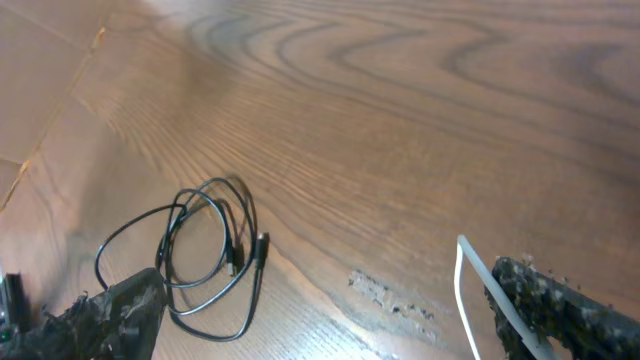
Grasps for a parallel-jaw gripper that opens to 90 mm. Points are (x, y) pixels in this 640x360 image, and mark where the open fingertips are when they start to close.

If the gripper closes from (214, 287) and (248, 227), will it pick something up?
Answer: No

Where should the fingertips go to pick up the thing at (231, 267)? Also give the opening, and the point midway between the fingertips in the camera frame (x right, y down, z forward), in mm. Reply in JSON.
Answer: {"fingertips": [[219, 224], [235, 207]], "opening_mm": 30, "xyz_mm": [-108, 45, 390]}

